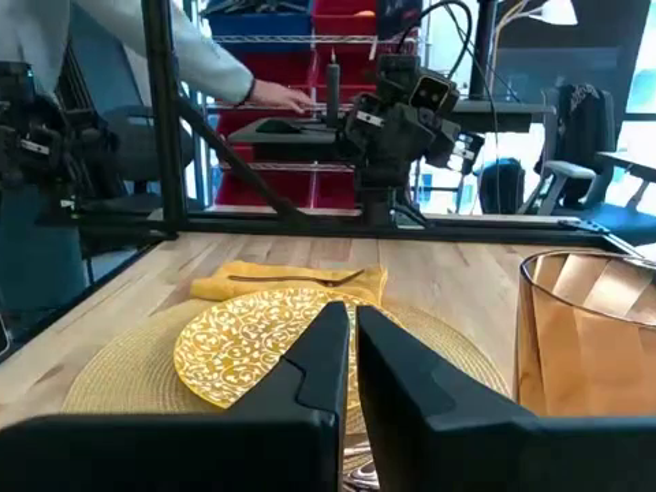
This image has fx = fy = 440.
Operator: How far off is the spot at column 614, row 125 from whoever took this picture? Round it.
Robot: around 218 cm
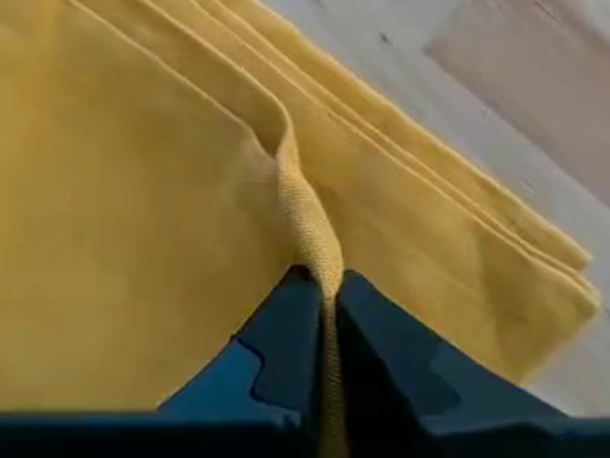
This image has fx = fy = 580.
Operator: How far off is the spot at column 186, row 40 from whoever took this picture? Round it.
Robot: around 13 cm
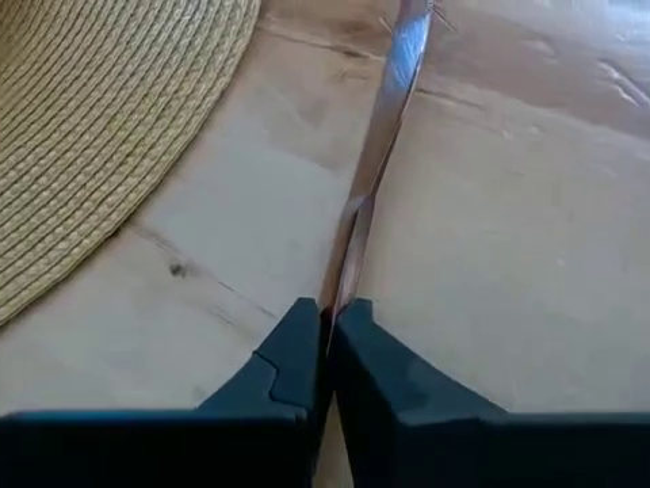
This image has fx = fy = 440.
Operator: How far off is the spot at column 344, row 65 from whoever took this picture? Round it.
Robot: around 14 cm
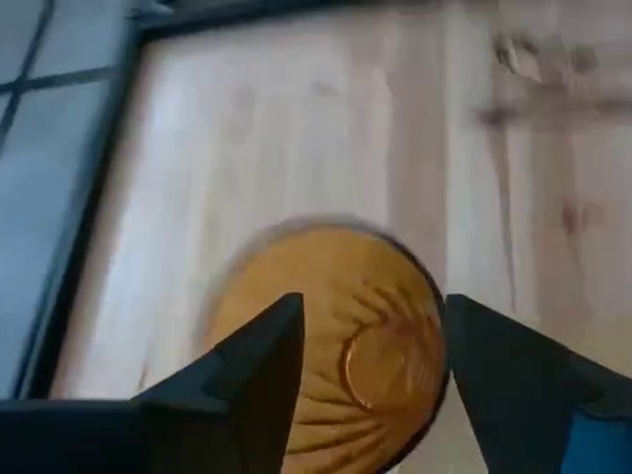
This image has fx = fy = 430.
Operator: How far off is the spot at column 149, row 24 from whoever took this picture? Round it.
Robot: around 46 cm
